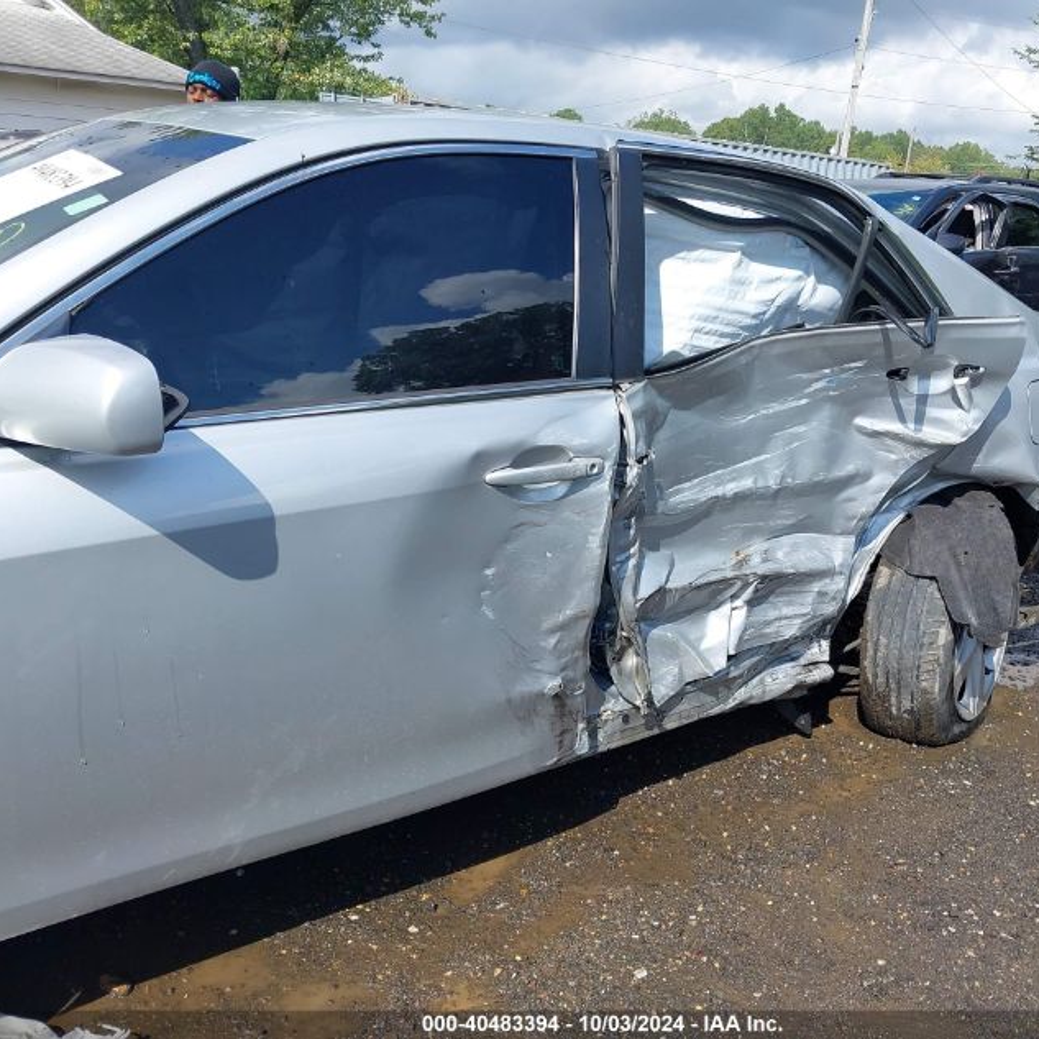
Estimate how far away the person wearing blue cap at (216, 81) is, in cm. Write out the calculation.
Endpoints: (184, 82), (241, 82)
True span ≈ 24.3 cm
Span in pixels = 241 − 184 = 57 px
Focal length ≈ 1150 px
Distance from the camera = focal length × true span / span in pixels = 1150 × 24.3 / 57 = 490.3 cm
